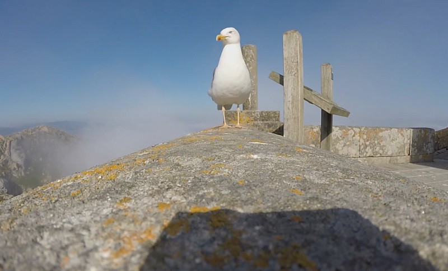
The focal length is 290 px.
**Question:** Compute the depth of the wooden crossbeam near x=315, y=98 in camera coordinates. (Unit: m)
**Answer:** Estimated at 3.20m.

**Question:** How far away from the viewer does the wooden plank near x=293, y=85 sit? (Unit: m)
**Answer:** Maybe 3.11m.

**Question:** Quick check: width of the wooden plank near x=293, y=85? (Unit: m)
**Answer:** Probably around 0.20m.

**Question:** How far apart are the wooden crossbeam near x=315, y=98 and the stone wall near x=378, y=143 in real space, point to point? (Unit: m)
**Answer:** Somewhere around 1.94m.

